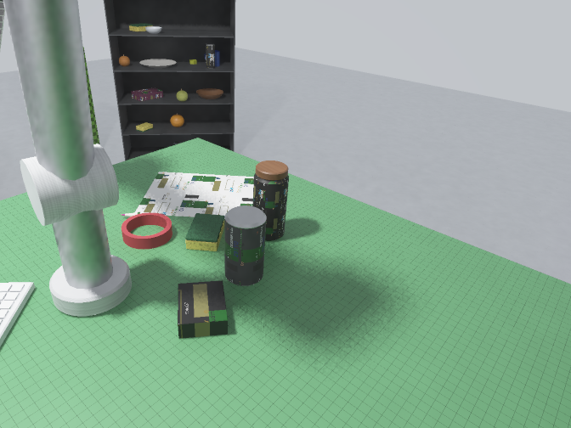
Operator: how far away is the point at <294, 213> from the can seen at <245, 244>
(in m) Reply in plain English.
Robot: About 0.283 m apart.
Operator: how far away is the point at <117, 25> from the point at <0, 25>
(in m) Reply in plain English.
Robot: About 1.816 m apart.
Operator: how far away is the jar seen at <272, 195> from the point at <370, 186>
(in m) Reply in plain English.
Robot: About 1.799 m apart.
Operator: how far away is the point at <65, 236> from the point at <190, 398>
(in m) Reply in plain English.
Robot: About 0.275 m apart.
